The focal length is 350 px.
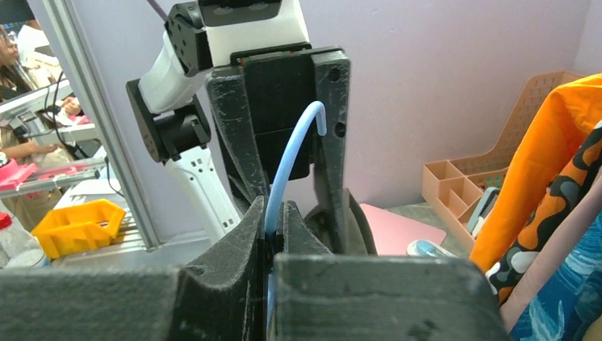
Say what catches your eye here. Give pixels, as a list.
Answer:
- thin blue hanger (277, 191)

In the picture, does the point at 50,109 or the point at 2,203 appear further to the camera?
the point at 2,203

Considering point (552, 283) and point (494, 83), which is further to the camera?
point (494, 83)

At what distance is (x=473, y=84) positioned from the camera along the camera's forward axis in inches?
31.12

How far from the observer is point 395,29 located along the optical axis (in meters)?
0.711

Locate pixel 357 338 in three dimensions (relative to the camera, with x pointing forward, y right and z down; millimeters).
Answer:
(30, 5, 14)

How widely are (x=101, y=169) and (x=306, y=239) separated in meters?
1.325

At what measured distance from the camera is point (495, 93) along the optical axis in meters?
0.808

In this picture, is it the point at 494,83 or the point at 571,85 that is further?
the point at 494,83

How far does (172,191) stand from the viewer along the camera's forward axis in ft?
2.633

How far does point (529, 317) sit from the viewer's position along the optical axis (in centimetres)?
35.2

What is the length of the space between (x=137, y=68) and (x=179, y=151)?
0.262 meters

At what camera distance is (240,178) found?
22.5 centimetres

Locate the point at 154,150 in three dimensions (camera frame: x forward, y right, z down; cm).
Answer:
(51.2, -21.8, -2.9)

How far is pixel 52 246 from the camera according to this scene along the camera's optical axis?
0.814 m

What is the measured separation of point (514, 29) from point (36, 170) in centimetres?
152.4

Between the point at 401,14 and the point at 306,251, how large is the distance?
724 millimetres

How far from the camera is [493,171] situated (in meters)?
0.810
